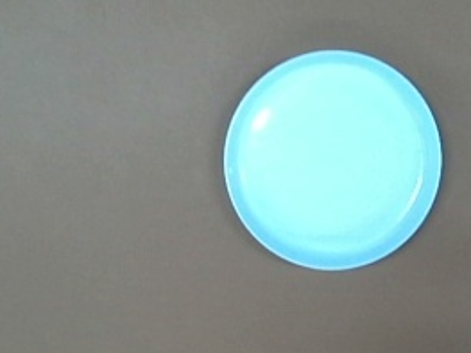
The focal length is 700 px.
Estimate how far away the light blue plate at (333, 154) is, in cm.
60.0
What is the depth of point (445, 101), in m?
0.604
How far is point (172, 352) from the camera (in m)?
0.646
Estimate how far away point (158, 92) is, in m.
0.607
